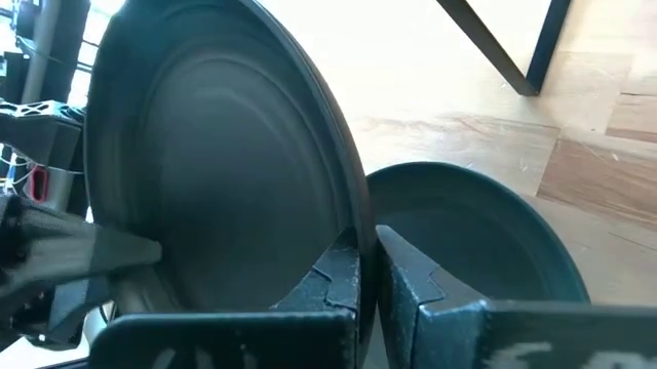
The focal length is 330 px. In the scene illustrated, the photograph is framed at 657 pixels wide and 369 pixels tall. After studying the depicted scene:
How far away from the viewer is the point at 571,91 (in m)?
0.201

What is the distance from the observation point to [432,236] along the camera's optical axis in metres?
0.237

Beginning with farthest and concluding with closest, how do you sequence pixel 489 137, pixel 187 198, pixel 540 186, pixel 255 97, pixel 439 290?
1. pixel 489 137
2. pixel 540 186
3. pixel 187 198
4. pixel 255 97
5. pixel 439 290

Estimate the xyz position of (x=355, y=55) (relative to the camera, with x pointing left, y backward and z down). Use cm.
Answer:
(-2.0, -31.4, -12.3)

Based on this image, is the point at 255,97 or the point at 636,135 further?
the point at 636,135

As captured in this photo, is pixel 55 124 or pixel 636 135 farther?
pixel 55 124

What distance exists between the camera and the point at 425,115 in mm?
261

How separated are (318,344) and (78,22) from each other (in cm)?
86.7

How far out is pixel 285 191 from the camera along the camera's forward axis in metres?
0.136

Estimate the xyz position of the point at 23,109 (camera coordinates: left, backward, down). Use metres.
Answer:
(0.369, -0.389, -0.090)

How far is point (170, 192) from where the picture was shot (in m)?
0.185

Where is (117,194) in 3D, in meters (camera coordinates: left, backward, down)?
(0.129, -0.195, 0.005)

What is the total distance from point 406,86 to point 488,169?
0.320 ft

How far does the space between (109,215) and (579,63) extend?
0.976 ft

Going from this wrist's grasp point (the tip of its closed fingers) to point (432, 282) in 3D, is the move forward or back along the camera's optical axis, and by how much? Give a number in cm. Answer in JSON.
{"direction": "back", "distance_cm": 4.2}

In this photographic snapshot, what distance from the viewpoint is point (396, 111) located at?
0.912ft

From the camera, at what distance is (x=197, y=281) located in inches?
7.22

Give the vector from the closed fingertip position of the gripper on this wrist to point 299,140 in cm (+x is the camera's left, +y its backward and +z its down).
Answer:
(2.4, -1.7, -3.5)

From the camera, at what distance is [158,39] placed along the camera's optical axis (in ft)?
0.504

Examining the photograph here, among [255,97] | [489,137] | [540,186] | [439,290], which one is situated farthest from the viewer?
[489,137]

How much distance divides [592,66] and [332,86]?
0.207m

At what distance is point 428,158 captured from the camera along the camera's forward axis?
0.837 ft

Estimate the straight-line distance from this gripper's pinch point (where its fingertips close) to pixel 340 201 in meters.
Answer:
0.018

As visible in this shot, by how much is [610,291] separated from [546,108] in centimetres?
11.2

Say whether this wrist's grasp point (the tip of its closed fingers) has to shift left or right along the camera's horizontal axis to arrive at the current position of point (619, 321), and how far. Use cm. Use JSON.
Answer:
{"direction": "right", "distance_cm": 1.9}

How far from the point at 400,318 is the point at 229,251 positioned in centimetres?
11.6

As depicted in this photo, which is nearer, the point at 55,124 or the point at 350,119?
the point at 350,119
